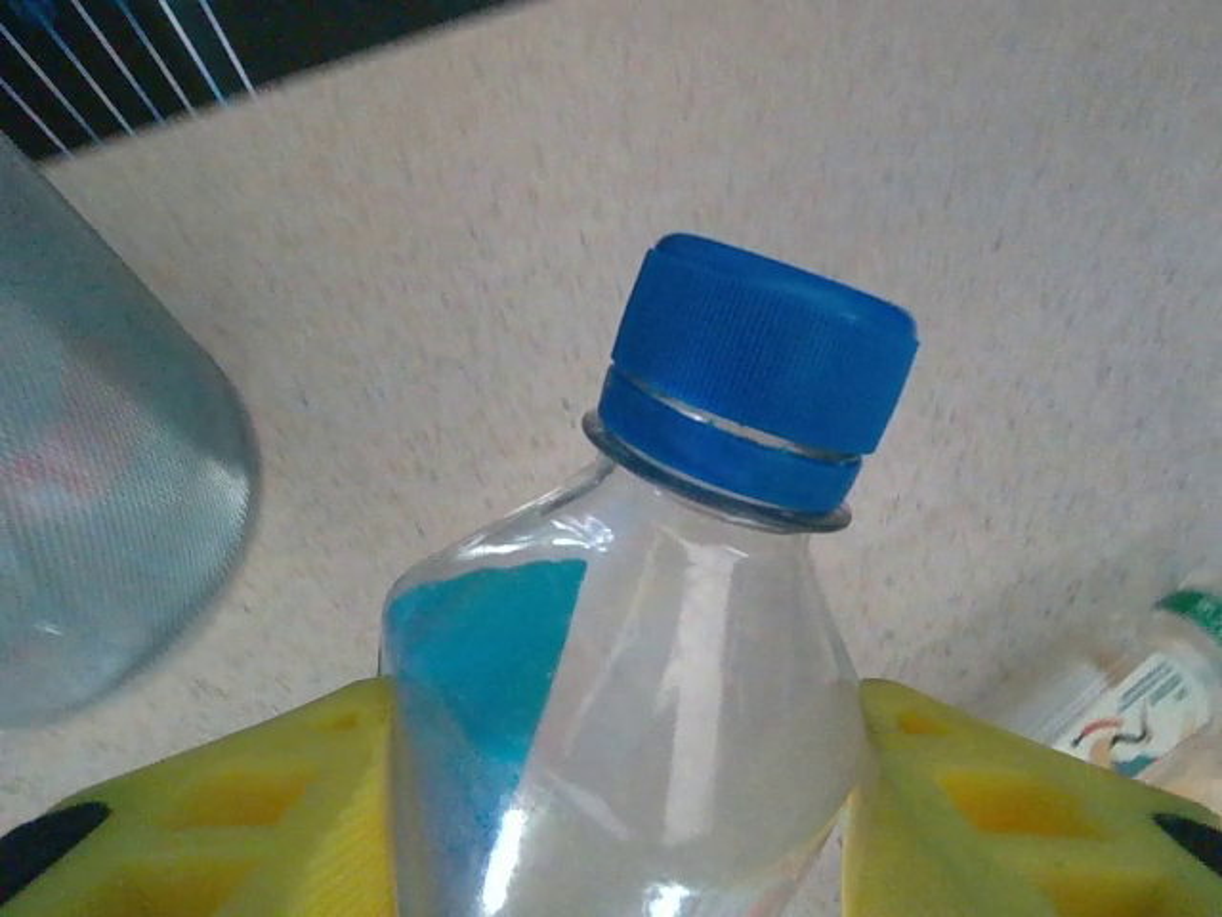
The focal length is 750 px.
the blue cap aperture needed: 3 centimetres
